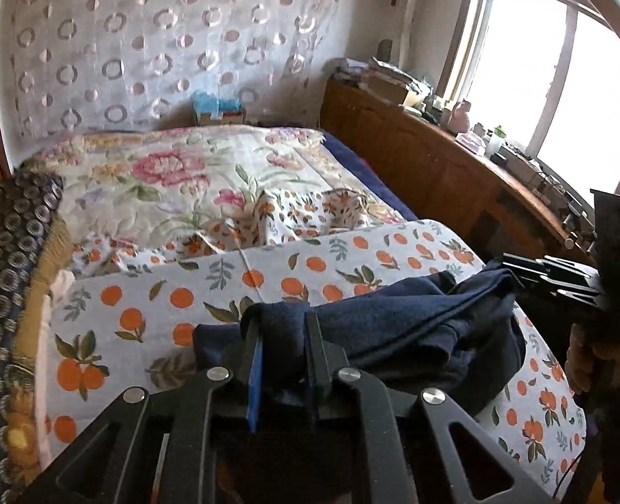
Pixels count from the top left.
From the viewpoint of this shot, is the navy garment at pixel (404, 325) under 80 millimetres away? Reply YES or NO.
NO
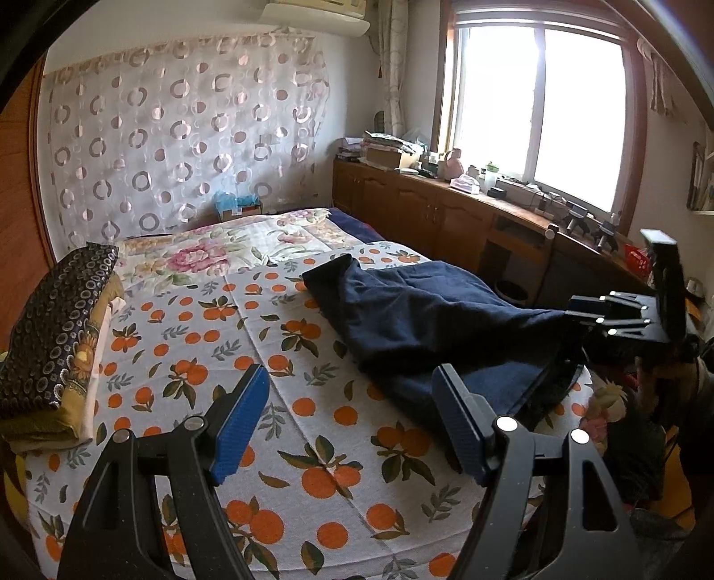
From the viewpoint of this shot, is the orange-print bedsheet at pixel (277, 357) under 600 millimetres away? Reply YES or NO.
YES
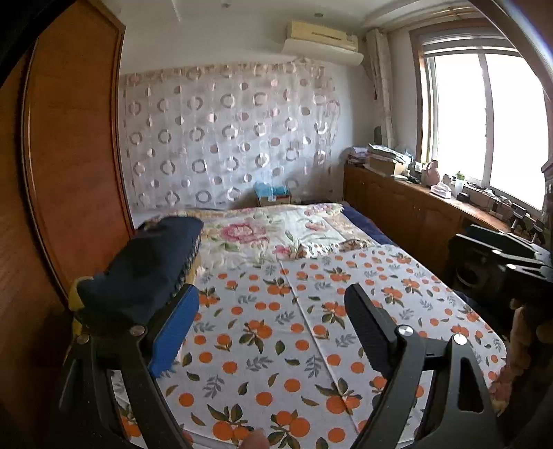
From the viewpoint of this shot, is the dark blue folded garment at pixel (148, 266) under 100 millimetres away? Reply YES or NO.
NO
